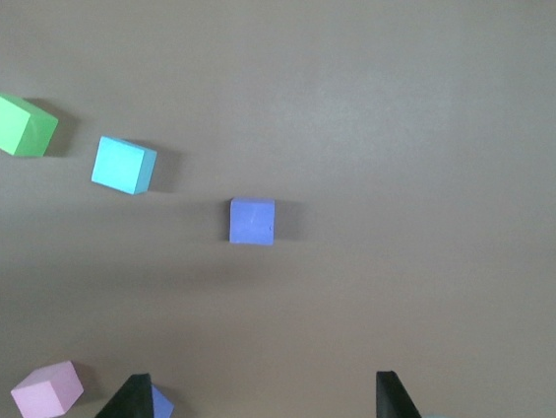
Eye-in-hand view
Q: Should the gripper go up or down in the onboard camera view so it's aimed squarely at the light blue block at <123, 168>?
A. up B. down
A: A
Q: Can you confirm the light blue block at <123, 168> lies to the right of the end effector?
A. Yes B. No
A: B
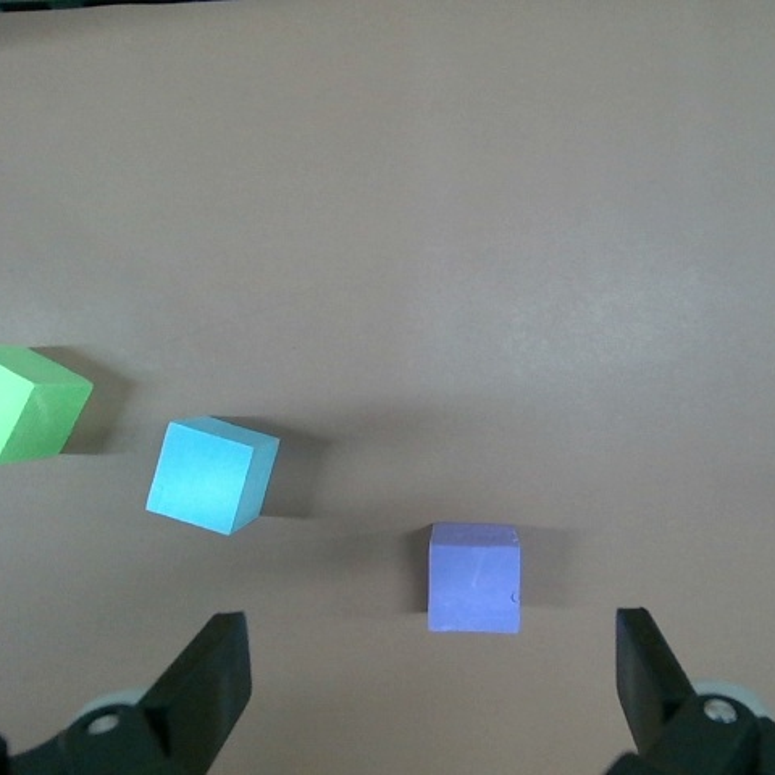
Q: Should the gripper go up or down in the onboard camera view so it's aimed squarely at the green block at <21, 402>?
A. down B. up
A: B
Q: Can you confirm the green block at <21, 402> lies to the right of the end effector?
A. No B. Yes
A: A
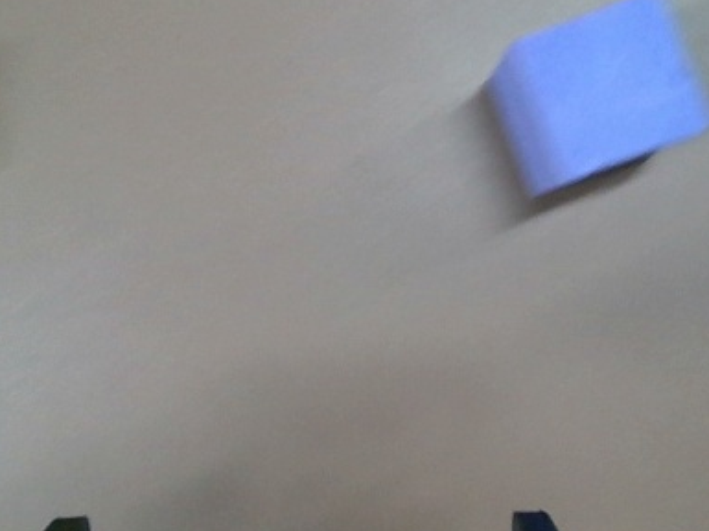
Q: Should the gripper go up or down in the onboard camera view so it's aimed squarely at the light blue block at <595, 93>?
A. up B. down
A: A
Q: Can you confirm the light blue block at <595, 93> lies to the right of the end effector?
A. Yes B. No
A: A
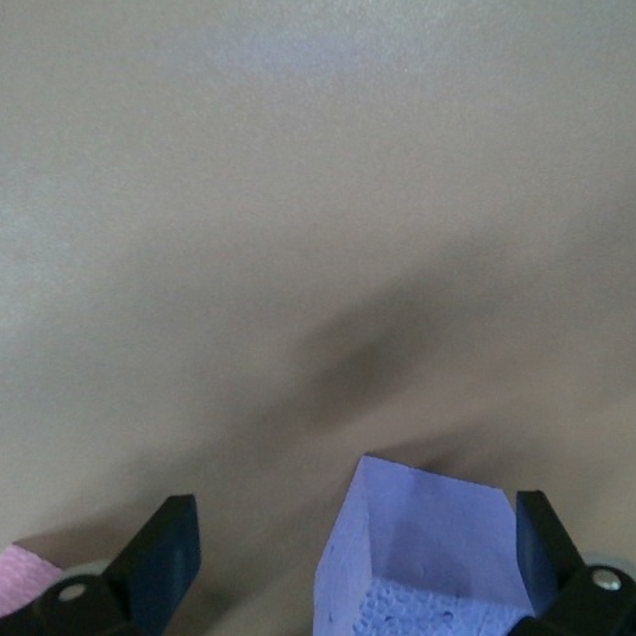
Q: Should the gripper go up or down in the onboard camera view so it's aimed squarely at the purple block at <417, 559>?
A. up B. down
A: B
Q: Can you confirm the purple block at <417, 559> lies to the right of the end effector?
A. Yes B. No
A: A
